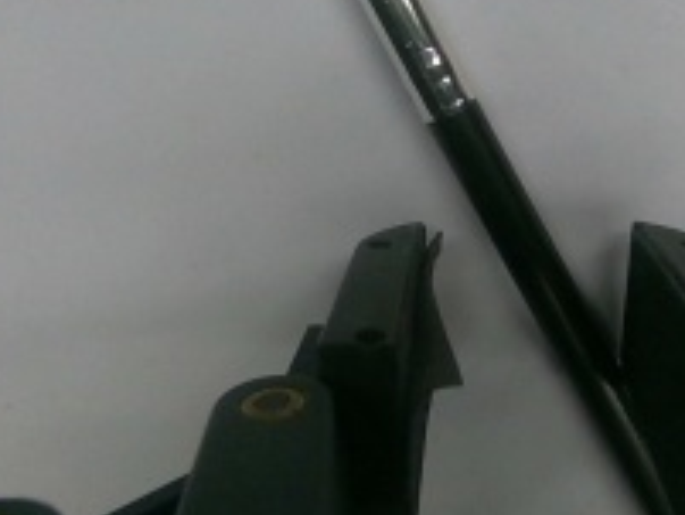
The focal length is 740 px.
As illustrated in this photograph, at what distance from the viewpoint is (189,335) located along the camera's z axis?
0.367 feet

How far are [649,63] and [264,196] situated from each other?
5.7cm

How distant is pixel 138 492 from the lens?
0.386ft

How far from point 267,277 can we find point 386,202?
0.066 feet

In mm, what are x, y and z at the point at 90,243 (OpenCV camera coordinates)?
(-35, -2, 110)

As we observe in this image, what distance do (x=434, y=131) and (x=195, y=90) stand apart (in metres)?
0.03

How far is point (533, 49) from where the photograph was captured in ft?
0.32

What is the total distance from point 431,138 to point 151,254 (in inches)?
1.68

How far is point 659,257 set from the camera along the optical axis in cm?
7.9

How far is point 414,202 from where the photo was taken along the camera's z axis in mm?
105

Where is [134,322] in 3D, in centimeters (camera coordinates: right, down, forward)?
(-2.9, 0.9, 11.2)

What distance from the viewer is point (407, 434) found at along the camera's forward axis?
0.07m

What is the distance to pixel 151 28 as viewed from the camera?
0.339 ft

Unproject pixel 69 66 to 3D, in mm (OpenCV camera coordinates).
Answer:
(-36, -26, 105)

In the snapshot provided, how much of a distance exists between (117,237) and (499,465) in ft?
0.21

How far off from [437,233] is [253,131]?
29 millimetres

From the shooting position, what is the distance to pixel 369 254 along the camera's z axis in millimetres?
86

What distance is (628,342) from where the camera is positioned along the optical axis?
9.1 cm
